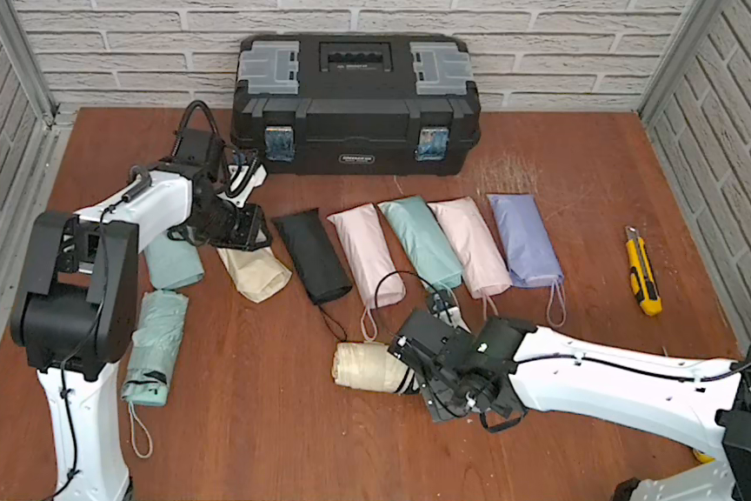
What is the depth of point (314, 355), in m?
0.92
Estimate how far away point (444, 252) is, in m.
1.00
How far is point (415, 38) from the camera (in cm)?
111.2
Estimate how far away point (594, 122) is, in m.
1.23
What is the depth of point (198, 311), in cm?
96.4
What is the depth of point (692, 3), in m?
1.09
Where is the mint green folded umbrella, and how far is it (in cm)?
(162, 315), 91.0 cm
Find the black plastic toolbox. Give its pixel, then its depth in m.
(302, 104), 0.999 m
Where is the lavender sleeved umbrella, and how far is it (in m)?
(531, 258), 0.994 m
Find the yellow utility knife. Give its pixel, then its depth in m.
(643, 280), 0.981 m
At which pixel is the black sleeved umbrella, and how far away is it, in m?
(307, 239), 1.016 m
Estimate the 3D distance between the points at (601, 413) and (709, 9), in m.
0.81
